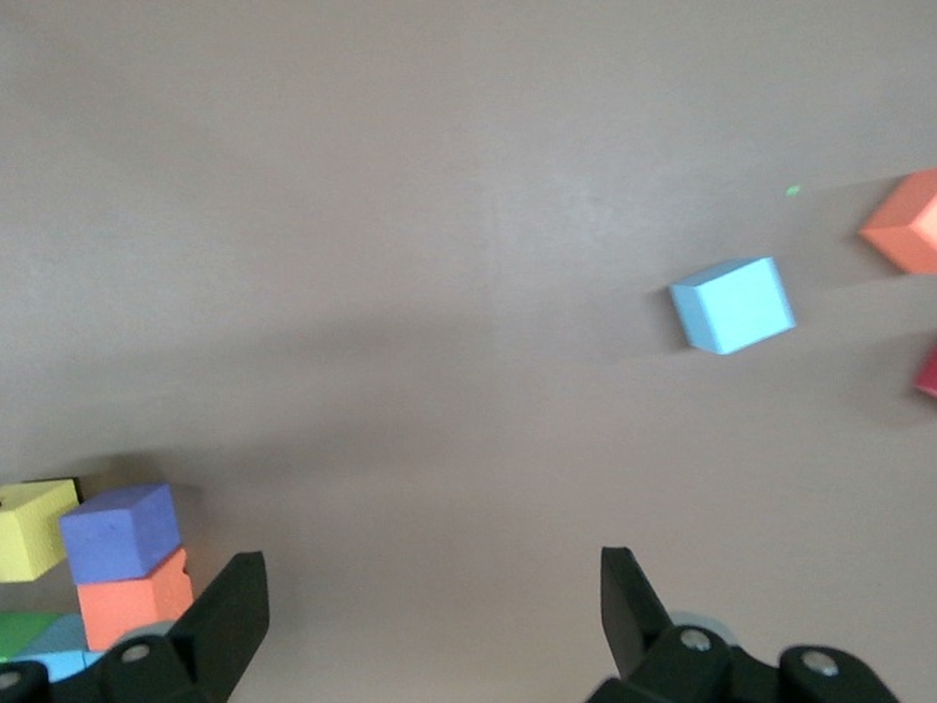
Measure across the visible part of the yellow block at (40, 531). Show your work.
Physical size ≈ 8.3 cm
Edges: (40, 481), (40, 577)
Size in the image = 577 - 481 = 96 px
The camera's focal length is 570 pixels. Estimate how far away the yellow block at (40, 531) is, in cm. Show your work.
Depth = focal length × physical size / size in the image = 570 × 8.3 / 96 = 49.3 cm
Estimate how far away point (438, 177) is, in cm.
47.4
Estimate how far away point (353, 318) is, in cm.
49.1
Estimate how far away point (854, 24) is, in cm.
45.8
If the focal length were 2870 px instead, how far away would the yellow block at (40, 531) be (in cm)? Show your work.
Depth = focal length × physical size / size in the image = 2870 × 8.3 / 96 = 248.1 cm
